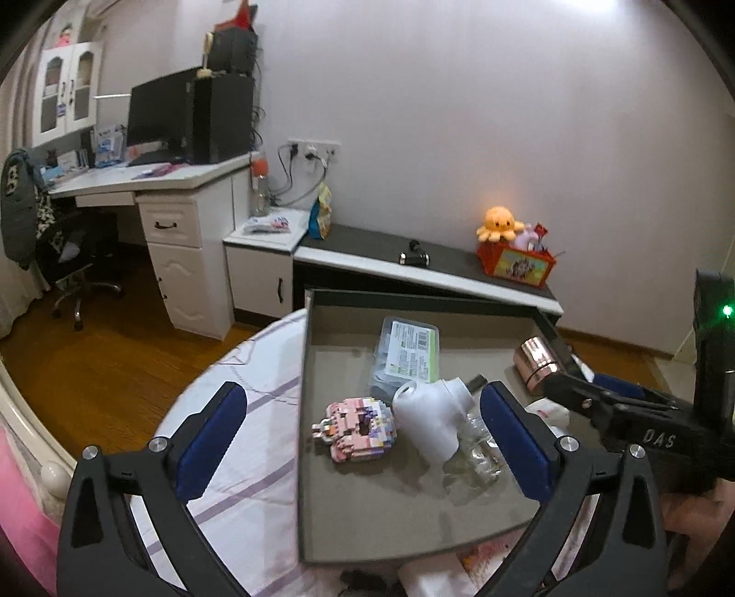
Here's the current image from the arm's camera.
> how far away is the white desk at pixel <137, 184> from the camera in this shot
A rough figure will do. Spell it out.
seven hundred twenty-one millimetres
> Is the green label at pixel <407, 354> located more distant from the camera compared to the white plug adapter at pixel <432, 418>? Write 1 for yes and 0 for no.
1
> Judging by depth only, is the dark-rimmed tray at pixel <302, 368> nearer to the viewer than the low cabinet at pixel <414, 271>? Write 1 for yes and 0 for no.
1
